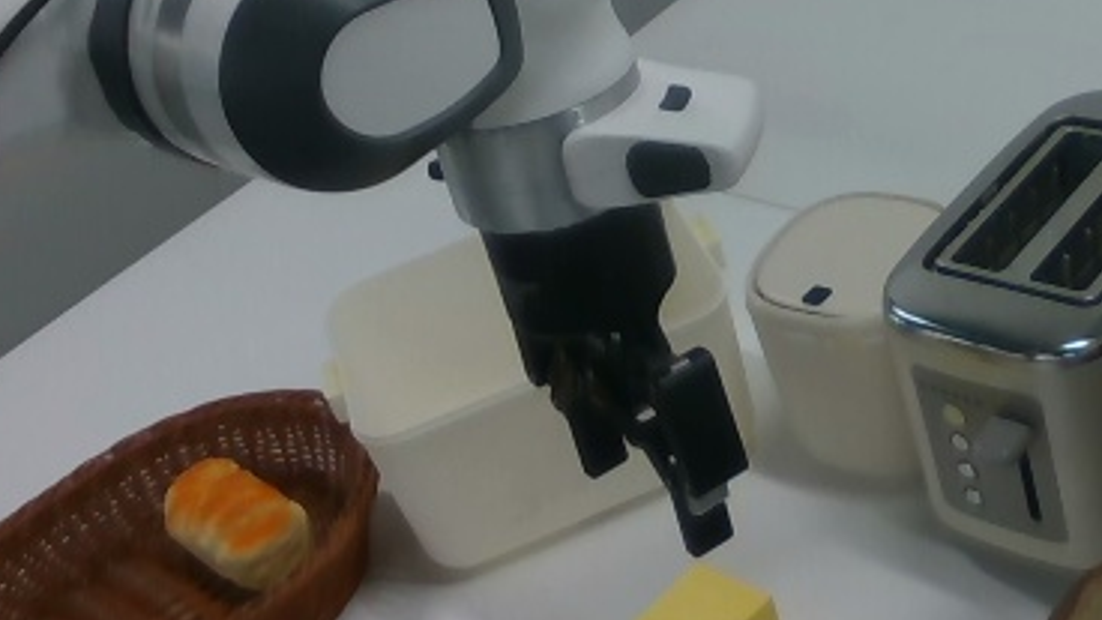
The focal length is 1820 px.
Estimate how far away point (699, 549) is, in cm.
79.0
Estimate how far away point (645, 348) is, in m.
0.762
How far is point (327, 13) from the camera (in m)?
0.608
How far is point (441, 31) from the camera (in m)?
0.635
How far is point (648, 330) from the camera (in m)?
0.758
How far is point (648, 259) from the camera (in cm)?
75.2
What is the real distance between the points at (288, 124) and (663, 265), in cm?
19.4
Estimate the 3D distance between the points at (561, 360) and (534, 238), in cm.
7.7
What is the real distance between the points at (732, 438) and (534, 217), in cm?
12.6
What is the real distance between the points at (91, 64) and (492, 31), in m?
0.154
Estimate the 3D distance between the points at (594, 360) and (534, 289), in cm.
5.1
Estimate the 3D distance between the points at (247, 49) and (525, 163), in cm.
13.1
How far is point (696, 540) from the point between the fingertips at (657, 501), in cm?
5.1
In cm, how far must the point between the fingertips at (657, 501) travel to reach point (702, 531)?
5.7
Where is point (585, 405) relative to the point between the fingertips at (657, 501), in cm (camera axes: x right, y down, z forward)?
-3.5, -4.2, 1.6
